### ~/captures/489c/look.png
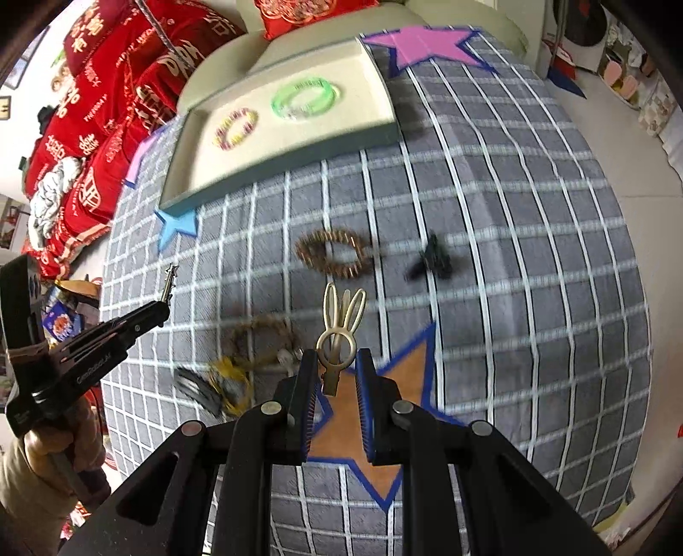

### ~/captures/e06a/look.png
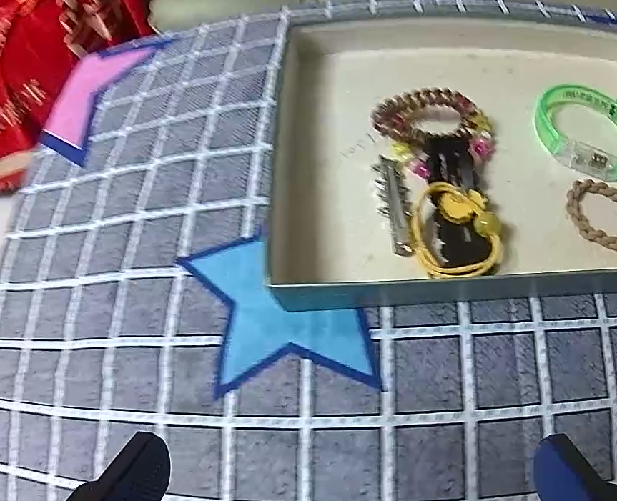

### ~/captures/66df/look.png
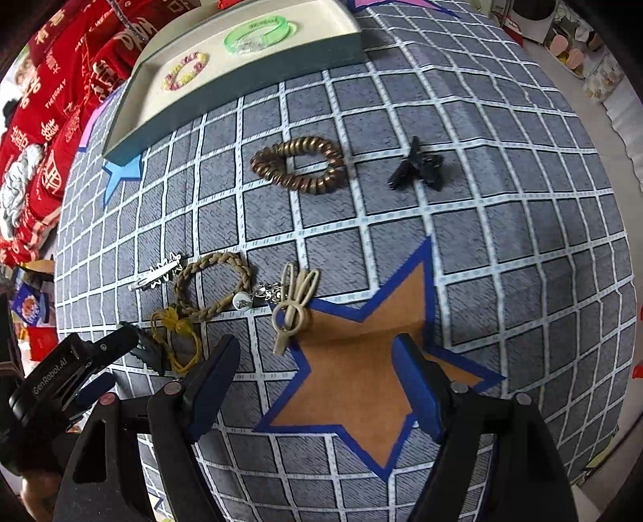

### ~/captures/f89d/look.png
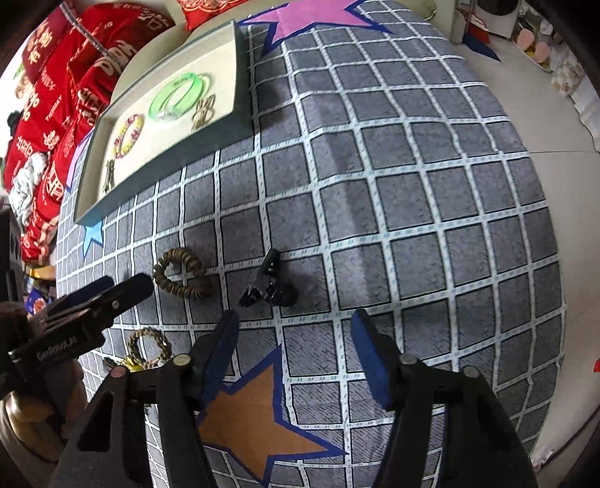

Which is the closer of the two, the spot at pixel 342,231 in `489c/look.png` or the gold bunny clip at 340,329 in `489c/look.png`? the gold bunny clip at 340,329 in `489c/look.png`
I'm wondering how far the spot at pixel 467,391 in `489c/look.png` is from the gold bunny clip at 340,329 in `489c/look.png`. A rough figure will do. ~12 centimeters
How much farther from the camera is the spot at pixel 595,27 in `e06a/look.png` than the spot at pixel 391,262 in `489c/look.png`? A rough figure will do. 6 centimeters
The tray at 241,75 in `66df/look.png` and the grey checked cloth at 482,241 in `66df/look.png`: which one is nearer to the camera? the grey checked cloth
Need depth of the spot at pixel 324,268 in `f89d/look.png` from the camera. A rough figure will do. ~15 centimeters
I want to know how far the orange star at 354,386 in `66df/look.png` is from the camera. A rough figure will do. ~14 centimeters
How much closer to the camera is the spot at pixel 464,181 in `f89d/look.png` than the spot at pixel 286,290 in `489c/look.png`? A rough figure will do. 10 centimeters
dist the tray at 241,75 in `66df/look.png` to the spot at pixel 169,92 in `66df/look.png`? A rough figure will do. ~14 centimeters
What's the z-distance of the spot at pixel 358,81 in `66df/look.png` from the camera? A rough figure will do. ~15 centimeters
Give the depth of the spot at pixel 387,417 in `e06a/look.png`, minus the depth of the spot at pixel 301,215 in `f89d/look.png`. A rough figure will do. 4 centimeters
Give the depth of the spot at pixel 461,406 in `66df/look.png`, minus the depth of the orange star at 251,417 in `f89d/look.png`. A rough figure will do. -9 centimeters
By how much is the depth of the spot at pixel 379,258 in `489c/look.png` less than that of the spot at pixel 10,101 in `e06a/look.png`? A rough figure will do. 63 centimeters
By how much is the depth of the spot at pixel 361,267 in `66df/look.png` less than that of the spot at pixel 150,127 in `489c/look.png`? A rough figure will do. 52 centimeters
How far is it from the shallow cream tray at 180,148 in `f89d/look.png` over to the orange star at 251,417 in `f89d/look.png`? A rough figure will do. ~23 centimeters
